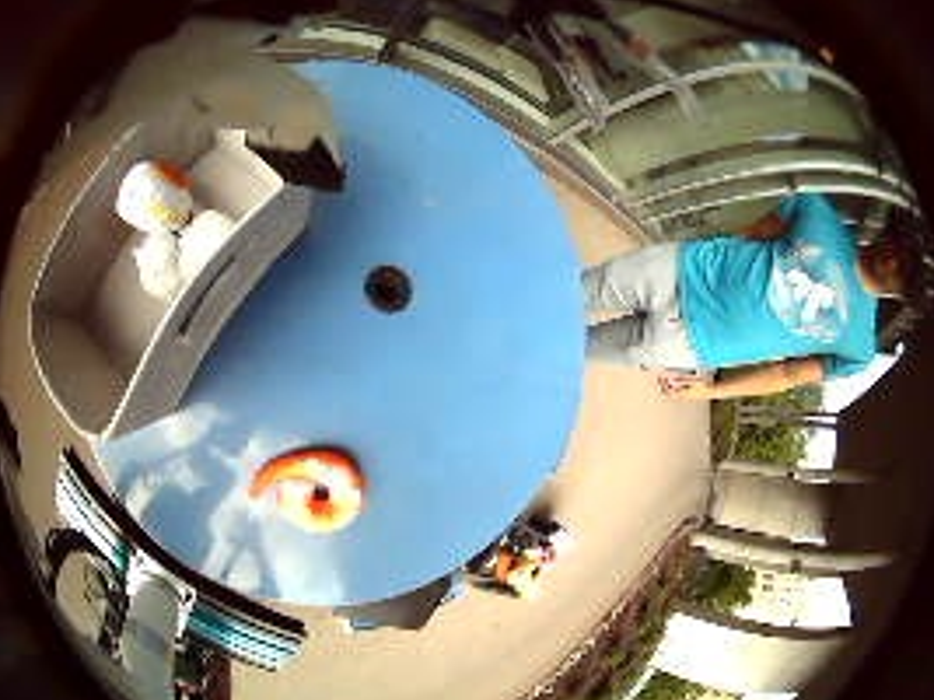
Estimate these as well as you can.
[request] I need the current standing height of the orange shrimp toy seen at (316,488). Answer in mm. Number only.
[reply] 44
